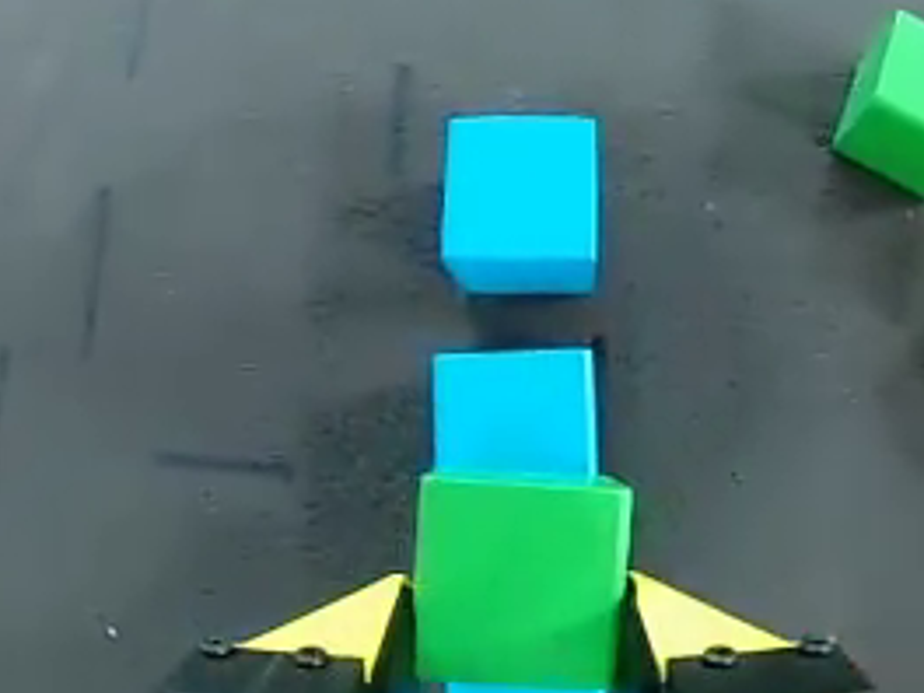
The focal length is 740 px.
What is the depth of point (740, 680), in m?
0.074
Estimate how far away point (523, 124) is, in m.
0.145
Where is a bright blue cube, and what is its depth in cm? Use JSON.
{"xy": [523, 211], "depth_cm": 14.1}
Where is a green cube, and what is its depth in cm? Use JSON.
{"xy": [523, 554], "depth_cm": 9.7}
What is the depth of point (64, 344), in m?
0.173
